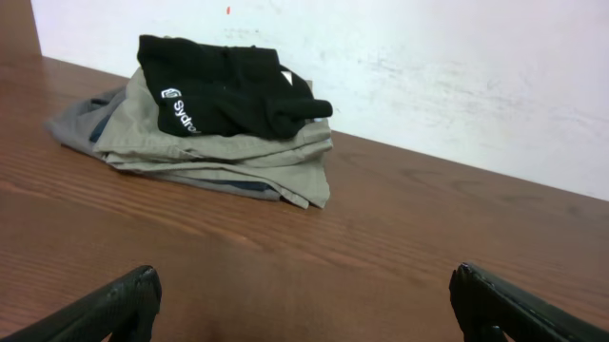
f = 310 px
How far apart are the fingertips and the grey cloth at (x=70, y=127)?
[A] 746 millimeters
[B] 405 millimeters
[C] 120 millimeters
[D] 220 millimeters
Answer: [B]
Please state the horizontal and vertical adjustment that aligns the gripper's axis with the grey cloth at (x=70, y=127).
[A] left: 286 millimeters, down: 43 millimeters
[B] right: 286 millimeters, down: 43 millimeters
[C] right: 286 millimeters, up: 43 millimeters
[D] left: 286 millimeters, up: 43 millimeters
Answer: [A]
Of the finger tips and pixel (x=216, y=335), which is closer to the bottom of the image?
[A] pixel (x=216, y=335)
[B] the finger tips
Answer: [A]
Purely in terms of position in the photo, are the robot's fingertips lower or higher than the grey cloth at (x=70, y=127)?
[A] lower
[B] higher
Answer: [A]
